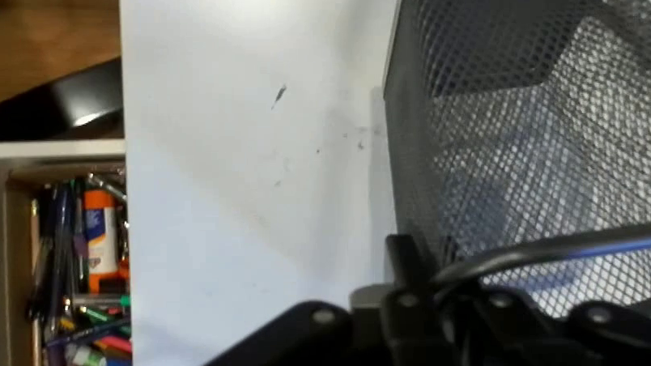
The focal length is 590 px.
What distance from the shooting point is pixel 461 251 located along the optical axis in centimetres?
16.3

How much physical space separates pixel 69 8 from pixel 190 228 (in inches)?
34.63

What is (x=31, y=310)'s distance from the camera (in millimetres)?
539

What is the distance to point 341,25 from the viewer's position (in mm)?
256

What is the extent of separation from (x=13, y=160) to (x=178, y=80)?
1.126 feet

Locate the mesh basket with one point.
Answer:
(520, 122)

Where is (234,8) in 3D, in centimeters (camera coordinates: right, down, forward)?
(-3.8, -7.3, 25.1)

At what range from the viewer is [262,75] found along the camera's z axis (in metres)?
0.25

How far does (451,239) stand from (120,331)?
0.48m

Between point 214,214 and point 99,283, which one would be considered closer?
point 214,214

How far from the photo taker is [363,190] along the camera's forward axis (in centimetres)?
25.4

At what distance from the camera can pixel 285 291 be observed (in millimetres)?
249

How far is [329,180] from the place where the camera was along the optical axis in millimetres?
253

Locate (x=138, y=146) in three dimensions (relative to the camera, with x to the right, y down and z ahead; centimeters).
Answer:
(-7.7, -1.5, 24.4)

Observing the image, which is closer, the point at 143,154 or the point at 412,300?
the point at 412,300

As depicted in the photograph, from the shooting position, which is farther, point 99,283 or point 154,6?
point 99,283

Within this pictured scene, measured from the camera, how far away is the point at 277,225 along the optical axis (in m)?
0.25

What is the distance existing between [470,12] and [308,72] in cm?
8.7
